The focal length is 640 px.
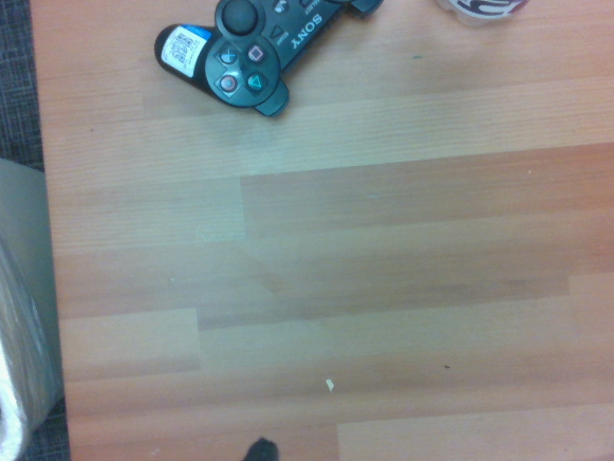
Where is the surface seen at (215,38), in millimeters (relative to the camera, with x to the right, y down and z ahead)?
(-58, -121, 403)

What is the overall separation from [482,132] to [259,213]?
6.40 inches

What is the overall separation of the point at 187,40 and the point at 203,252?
5.55 inches

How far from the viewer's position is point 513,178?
0.440 m

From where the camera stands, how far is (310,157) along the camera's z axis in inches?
17.44

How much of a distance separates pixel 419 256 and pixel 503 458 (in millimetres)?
149

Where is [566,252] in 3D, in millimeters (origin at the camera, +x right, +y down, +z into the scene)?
(177, 15, 440)

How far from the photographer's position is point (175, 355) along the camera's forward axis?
0.445 m

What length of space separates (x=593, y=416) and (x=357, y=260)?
0.626 ft

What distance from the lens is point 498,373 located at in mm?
442

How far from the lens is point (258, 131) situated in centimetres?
44.3

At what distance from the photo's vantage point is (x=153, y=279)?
0.444 meters

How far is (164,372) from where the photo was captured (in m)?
0.445

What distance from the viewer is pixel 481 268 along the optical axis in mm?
441

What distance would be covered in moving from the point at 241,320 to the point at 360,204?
0.115 m

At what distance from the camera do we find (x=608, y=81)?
0.437 metres

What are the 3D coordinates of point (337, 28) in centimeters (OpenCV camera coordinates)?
(2.1, -13.9, 44.0)

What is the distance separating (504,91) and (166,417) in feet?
1.054
